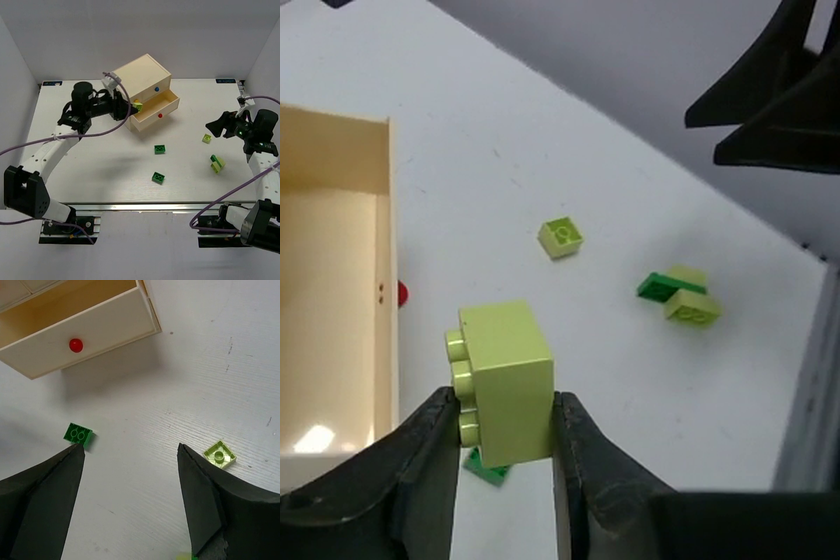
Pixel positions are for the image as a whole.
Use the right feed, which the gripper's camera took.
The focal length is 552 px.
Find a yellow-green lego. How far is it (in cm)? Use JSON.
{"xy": [504, 381], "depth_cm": 13.1}
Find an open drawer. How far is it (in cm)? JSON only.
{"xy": [321, 280], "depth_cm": 36.5}
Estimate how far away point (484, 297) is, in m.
0.51
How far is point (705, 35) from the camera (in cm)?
62.4
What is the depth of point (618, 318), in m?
0.55
